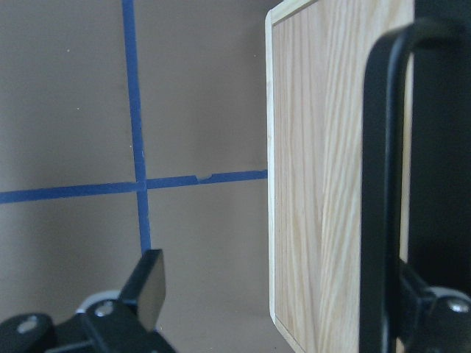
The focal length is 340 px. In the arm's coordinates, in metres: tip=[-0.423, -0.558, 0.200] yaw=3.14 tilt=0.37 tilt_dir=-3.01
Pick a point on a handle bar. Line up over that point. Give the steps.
Handle bar: pixel (379, 184)
Where the gripper would land: (186, 186)
Offset right in the image ≈ 0.023 m
Offset up in the image ≈ 0.041 m
Image right, in the arm's axes = (cos(yaw), sin(yaw)) = (cos(3.14), sin(3.14)) = (-1.000, 0.002)
Image up, in the arm's axes = (-sin(yaw), cos(yaw)) = (-0.002, -1.000)
Move = offset right × image right + offset up × image up = 0.023 × (-1.000, 0.002) + 0.041 × (-0.002, -1.000) = (-0.023, -0.041) m
New position = tip + move = (-0.423, -0.558) + (-0.023, -0.041) = (-0.446, -0.599) m
Distance to move = √((-0.023)² + (-0.041)²) = 0.047 m
Lined up to begin with (within 0.02 m)? 0.047 ≥ 0.02, so no
